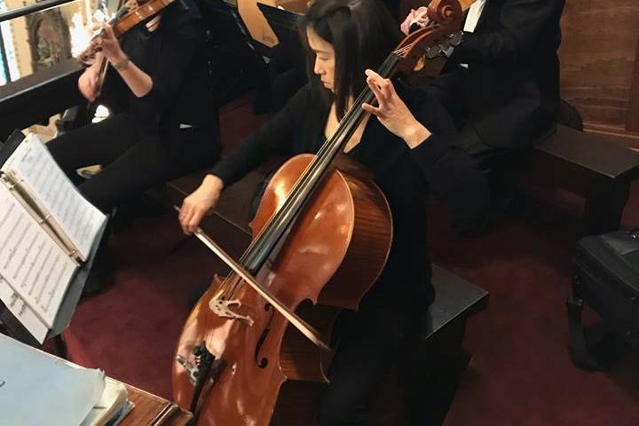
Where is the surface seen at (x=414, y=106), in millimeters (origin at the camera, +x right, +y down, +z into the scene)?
(189, -211, 1400)

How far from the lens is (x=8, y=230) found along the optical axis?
1.17m

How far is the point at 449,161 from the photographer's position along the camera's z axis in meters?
1.32

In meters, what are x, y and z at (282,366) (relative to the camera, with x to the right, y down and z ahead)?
(-0.07, 0.27, 1.26)

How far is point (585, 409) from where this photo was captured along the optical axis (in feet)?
5.55

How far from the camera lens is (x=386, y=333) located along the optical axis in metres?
1.43

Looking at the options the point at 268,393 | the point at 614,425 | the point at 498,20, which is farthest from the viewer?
the point at 498,20

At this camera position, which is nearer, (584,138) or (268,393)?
(268,393)

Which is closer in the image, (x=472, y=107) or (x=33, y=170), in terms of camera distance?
(x=33, y=170)

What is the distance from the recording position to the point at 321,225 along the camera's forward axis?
51.2 inches

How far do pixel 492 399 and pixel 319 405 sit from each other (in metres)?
0.56

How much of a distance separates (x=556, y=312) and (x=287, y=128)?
37.4 inches

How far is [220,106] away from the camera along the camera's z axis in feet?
9.31

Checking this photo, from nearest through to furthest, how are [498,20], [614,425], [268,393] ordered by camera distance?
[268,393], [614,425], [498,20]

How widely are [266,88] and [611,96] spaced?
1.31 metres

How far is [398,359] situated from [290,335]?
35cm

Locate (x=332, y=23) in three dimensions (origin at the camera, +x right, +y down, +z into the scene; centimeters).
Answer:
(2, -36, 135)

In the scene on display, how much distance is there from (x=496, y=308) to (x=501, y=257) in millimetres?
241

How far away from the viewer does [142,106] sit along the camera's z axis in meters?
2.03

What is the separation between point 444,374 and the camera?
67.1 inches

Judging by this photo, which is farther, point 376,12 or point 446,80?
point 446,80

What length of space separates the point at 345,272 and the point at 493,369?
2.51ft

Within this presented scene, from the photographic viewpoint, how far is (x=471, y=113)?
211 centimetres
